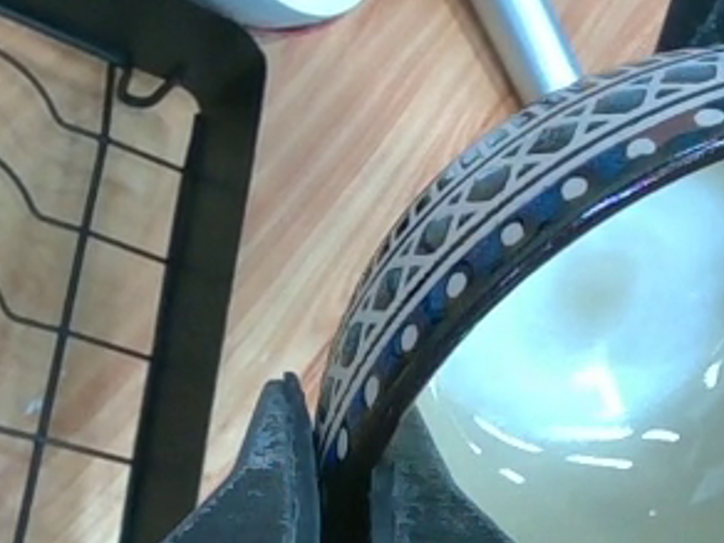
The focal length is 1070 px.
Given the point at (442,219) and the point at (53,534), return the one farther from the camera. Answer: point at (53,534)
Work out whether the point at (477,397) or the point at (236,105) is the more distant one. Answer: point at (236,105)
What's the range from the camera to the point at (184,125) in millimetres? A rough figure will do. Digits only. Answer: 393
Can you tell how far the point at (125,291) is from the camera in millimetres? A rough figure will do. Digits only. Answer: 370
